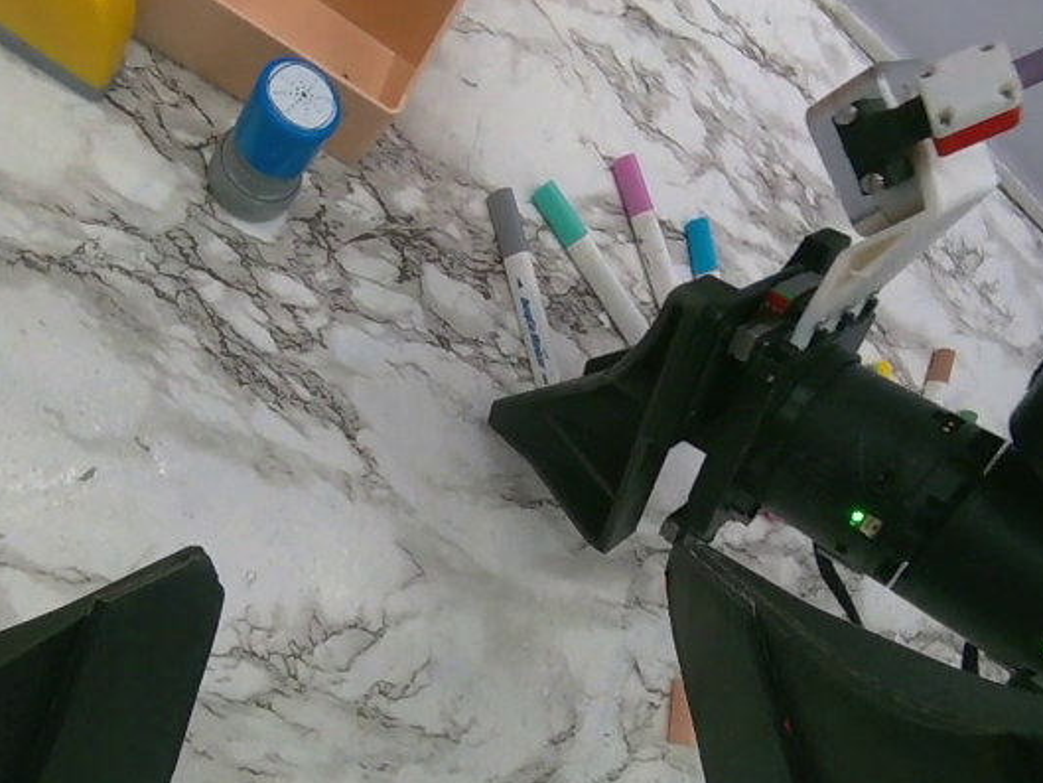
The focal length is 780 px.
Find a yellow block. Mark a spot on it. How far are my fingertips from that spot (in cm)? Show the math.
Where the fingertips would meet: pixel (440, 562), depth ~ 14.9 cm
Yellow block: pixel (58, 22), depth ~ 24.0 cm
Ahead = object depth - fingertip depth = 24.0 - 14.9 = 9.1 cm
Right of the fingertips ~ -12.5 cm
Down from the fingertips ~ -15.7 cm
Distance = sqrt(ahead**2 + right**2 + down**2) = sqrt(9.1**2 + (-12.5)**2 + (-15.7)**2) = 22.0 cm
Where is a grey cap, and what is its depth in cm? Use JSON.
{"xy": [507, 223], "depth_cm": 34.9}
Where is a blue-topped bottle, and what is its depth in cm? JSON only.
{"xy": [278, 131], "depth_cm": 24.2}
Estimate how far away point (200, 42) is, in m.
0.27
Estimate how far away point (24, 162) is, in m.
0.26
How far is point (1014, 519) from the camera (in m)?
0.21
